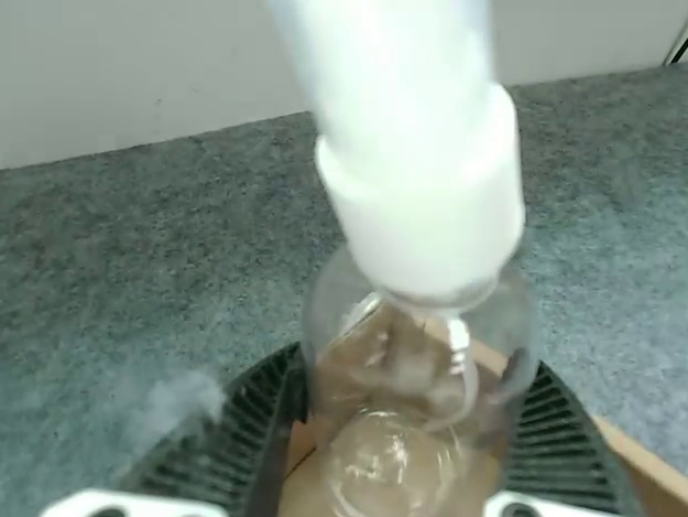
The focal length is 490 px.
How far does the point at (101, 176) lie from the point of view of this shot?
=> 240 millimetres.
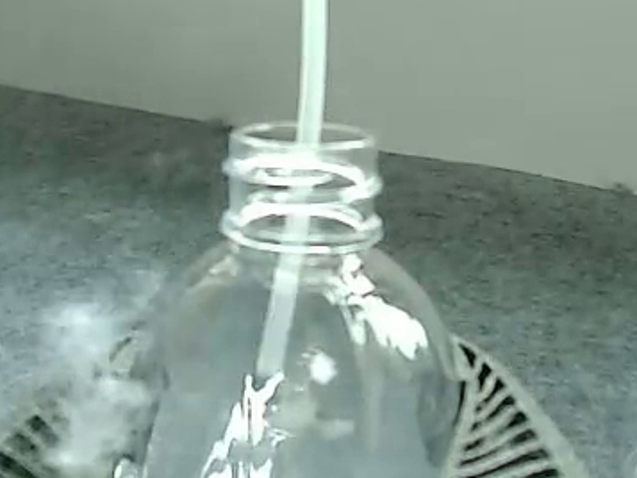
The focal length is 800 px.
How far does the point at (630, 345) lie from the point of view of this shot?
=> 348 millimetres.
